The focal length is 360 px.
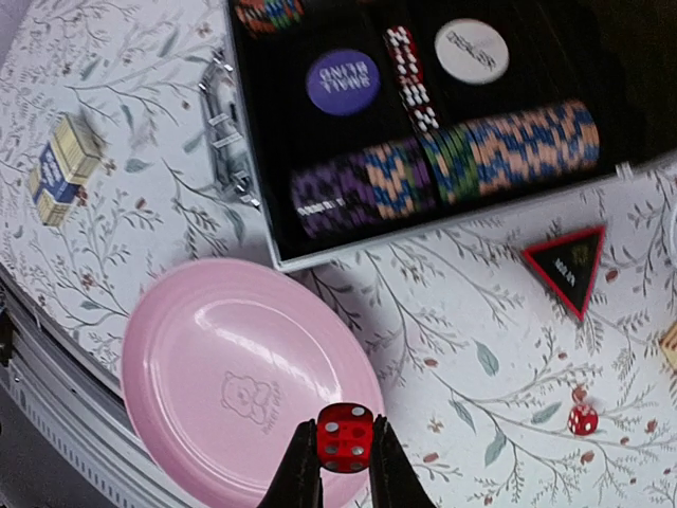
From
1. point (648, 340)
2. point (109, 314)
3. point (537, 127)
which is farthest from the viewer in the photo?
point (109, 314)

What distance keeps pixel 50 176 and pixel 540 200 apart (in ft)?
1.274

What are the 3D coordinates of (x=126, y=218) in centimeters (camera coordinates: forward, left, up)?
(25.8, 17.4, 2.7)

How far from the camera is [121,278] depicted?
260mm

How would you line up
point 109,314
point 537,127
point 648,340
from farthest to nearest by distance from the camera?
point 109,314 → point 648,340 → point 537,127

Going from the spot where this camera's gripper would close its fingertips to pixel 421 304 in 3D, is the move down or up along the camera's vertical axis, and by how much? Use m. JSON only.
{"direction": "up", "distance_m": 0.021}

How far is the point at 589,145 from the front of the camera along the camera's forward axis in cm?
15.0

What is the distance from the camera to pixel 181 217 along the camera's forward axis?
24.6cm

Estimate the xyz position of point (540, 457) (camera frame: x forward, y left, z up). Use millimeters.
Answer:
(194, -137, -142)

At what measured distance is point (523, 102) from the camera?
0.618ft

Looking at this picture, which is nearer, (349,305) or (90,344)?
(349,305)

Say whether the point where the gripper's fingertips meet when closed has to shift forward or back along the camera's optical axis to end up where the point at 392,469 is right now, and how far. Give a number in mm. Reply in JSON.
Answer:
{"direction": "back", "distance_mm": 27}

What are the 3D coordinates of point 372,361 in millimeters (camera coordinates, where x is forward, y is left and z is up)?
(218, -20, -68)

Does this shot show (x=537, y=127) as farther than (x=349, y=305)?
No

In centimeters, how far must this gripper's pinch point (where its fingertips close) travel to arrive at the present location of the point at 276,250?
11.8

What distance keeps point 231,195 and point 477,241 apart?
0.162 meters

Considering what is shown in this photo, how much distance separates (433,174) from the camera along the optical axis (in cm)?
17.0

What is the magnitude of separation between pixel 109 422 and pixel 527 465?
35.8 cm

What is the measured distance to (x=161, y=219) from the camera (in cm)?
25.0

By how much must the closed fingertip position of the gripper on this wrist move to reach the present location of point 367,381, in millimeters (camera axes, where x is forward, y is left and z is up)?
(101, -14, -20)

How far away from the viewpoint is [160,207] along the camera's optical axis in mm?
250

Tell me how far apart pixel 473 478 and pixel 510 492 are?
0.033 meters

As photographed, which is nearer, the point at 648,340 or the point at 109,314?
the point at 648,340

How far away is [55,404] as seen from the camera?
0.289 m

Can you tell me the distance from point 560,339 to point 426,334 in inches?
3.43

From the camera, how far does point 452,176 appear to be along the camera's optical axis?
16.6 cm

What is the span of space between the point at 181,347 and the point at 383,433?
20.2 centimetres
